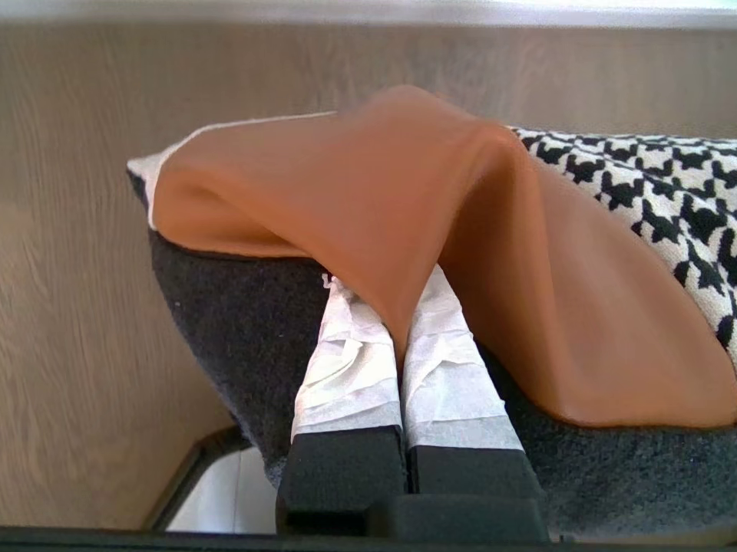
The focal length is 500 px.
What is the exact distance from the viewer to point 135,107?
683 millimetres

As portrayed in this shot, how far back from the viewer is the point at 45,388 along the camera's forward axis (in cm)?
65.3

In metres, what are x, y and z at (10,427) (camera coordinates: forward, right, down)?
(0.640, -0.478, 0.202)

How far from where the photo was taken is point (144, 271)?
0.700m

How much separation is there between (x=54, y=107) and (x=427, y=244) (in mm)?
703

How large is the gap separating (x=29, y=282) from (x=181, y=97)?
0.328 meters

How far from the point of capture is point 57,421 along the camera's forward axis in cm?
66.2

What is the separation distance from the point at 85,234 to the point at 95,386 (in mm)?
212

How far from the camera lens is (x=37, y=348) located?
0.646m

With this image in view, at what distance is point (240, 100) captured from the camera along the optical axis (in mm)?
740

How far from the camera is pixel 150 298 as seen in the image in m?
0.704

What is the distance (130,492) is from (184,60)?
623mm

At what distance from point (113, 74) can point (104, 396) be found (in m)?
0.444

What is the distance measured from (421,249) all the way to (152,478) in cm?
73.9

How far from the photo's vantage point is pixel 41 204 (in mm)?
637

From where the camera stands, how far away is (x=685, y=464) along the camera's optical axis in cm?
14.5

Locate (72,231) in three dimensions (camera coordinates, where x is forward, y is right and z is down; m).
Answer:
(0.657, -0.400, -0.061)

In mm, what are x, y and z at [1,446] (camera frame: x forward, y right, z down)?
(640, -490, 228)
